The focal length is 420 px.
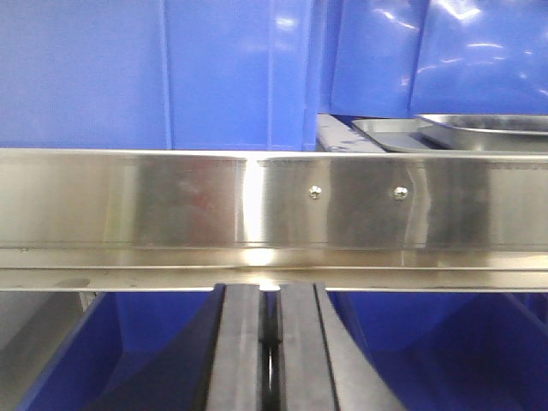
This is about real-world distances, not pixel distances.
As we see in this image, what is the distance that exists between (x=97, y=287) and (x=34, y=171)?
0.279 ft

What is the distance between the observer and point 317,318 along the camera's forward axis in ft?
0.312

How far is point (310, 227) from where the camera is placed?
0.919ft

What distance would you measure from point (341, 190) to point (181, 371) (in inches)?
8.24

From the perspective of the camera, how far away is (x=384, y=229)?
11.08 inches

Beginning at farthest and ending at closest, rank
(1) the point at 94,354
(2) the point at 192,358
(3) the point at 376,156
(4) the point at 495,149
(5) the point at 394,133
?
(1) the point at 94,354 > (5) the point at 394,133 > (4) the point at 495,149 > (3) the point at 376,156 > (2) the point at 192,358

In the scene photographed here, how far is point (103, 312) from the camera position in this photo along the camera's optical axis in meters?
0.837

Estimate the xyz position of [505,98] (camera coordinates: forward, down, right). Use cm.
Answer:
(55.1, -11.4, 31.5)

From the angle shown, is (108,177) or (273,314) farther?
(108,177)

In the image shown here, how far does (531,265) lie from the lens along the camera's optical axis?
288 millimetres

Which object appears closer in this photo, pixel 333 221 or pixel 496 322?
pixel 333 221

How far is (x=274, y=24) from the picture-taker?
27.7cm

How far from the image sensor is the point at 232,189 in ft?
0.899

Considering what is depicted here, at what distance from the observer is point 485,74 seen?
54.1 centimetres

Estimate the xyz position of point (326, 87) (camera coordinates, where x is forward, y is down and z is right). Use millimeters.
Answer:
(562, -130, 86)

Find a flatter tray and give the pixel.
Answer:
[390, 136]

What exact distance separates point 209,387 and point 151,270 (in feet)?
0.743
